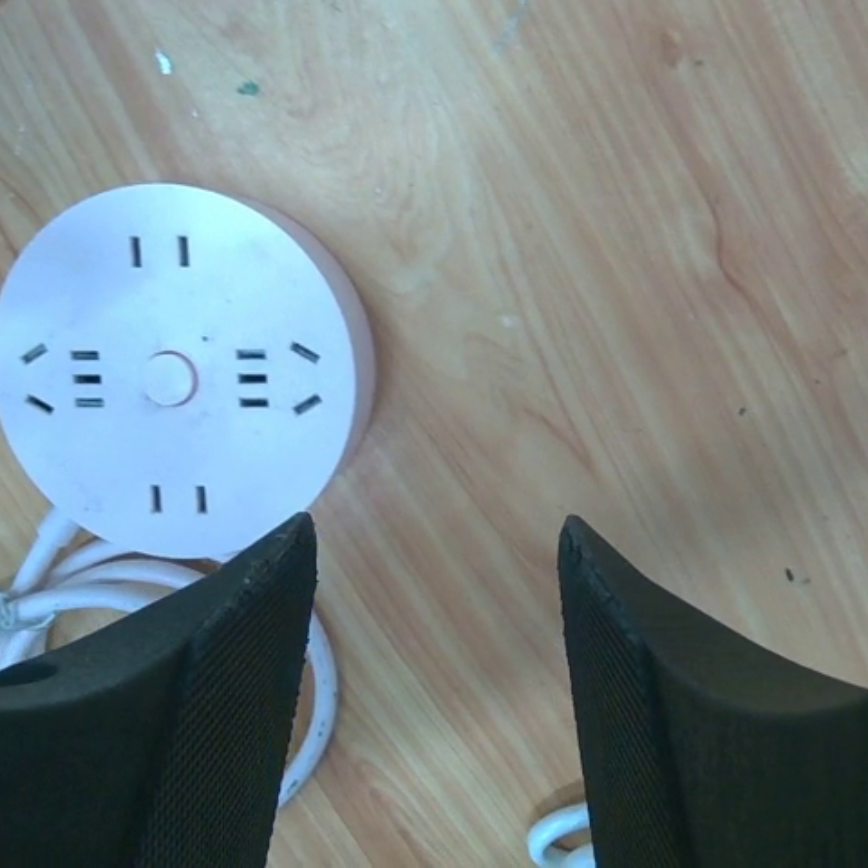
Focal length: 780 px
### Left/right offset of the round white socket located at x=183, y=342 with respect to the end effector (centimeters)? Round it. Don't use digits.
left by seven centimetres

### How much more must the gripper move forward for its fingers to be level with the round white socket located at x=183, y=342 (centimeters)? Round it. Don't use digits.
seven centimetres

